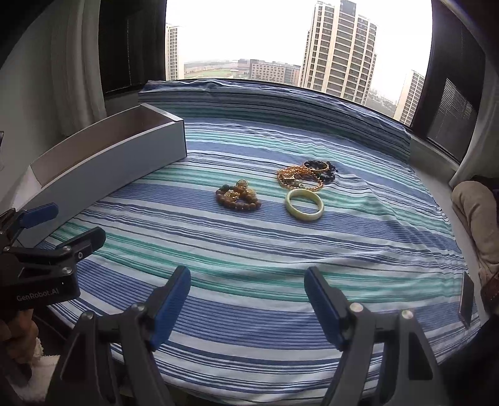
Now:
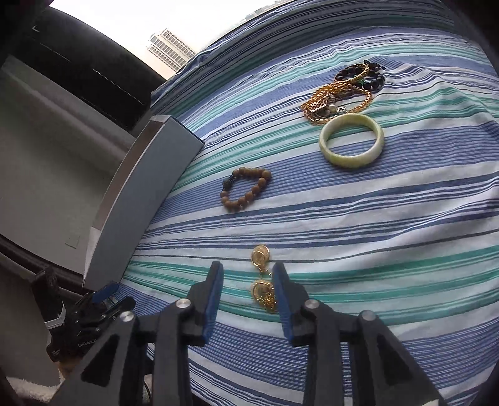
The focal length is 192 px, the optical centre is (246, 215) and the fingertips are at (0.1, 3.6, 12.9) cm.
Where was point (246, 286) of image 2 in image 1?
[221, 269]
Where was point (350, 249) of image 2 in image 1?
[295, 259]
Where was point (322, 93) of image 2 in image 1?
[294, 170]
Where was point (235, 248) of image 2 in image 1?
[212, 242]
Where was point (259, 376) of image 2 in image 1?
[231, 340]
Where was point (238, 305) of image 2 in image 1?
[213, 283]
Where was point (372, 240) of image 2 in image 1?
[308, 258]
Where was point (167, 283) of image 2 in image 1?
[126, 255]
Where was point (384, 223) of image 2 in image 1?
[316, 251]
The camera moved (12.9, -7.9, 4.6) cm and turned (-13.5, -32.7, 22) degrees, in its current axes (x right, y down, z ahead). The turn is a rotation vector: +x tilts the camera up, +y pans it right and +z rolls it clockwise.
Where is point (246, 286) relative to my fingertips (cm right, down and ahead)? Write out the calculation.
Same point in image 1: (221, 269)
Lens distortion: small
With the camera's turn undone = (221, 269) rotated by (13.5, 32.7, -22) degrees = (349, 209)
Parallax in x = 349 - 246 = 103 px
Pixels from centre = 349 - 246 = 103 px
Depth = (focal length * move right - pixels from centre * move ahead) / parallax = (192 * 12.9 - 103 * 4.6) / 103 = (2476.8 - 473.8) / 103 = 2003 / 103 = 19.4 cm
Right of the camera ~ 0.0 cm
Down from the camera ~ 7.6 cm
Offset = (right, down, depth) - fingertips = (0.0, 7.6, 19.4) - (0.1, 3.6, 12.9) = (-0.1, 4.0, 6.5) cm
Would closing now pinch that exact spot? no
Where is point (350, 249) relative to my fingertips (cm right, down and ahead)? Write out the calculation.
Same point in image 1: (295, 259)
Lens distortion: significant, but it mostly cancels in the depth
With the camera's turn undone = (295, 259) rotated by (13.5, 32.7, -22) degrees = (458, 164)
Parallax in x = 458 - 350 = 108 px
Pixels from centre = 458 - 246 = 212 px
Depth = (focal length * move right - pixels from centre * move ahead) / parallax = (192 * 12.9 - 212 * 4.6) / 108 = (2476.8 - 975.2) / 108 = 1501.6 / 108 = 13.9 cm
Right of the camera ~ 8.5 cm
Down from the camera ~ 2.8 cm
Offset = (right, down, depth) - fingertips = (8.5, 2.8, 13.9) - (0.1, 3.6, 12.9) = (8.4, -0.8, 1.0) cm
Would closing now pinch that exact spot? no
